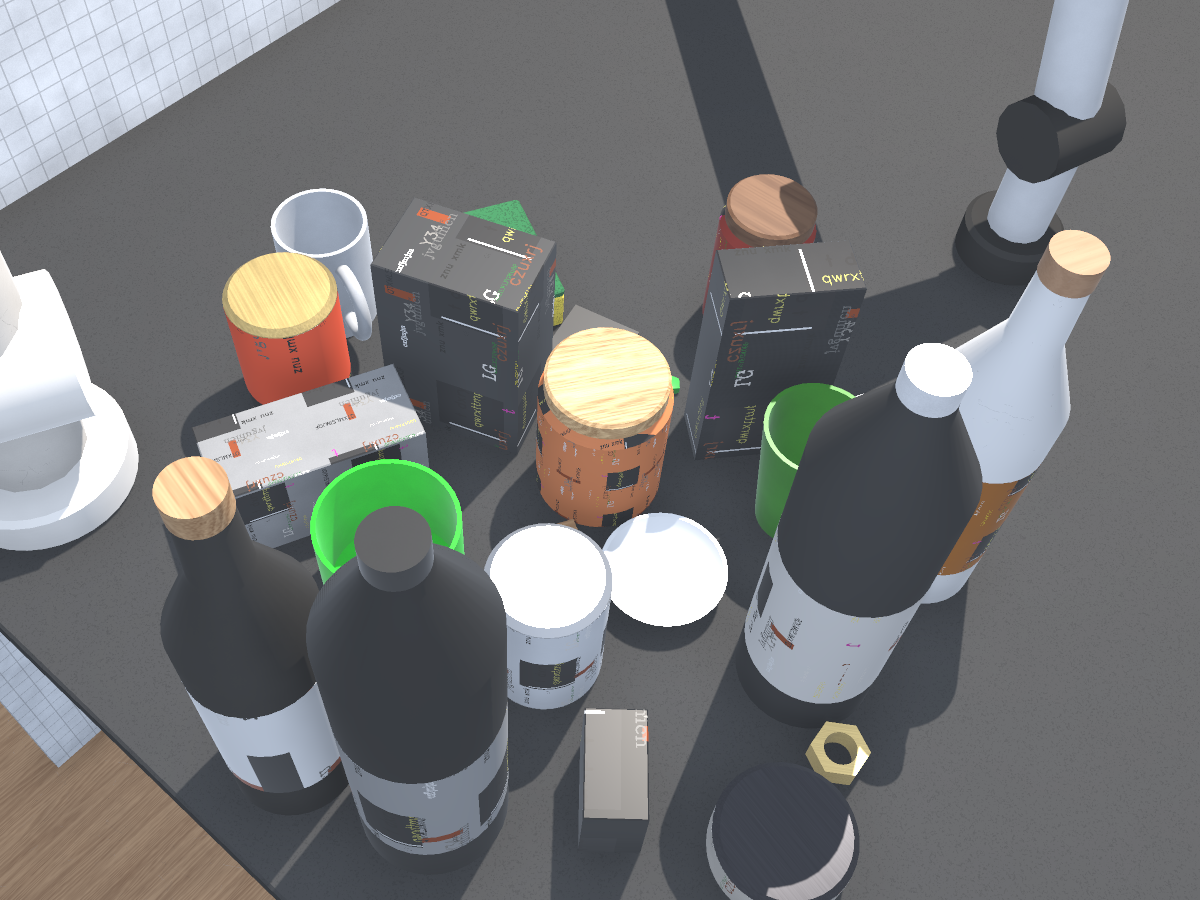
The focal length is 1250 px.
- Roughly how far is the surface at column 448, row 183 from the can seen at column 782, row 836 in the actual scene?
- roughly 0.593 m
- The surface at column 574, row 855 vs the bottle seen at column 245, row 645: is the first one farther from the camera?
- yes
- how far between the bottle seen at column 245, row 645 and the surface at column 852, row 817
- roughly 0.363 m
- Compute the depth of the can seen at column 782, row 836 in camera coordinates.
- roughly 0.707 m
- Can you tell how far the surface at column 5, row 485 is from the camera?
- roughly 0.798 m
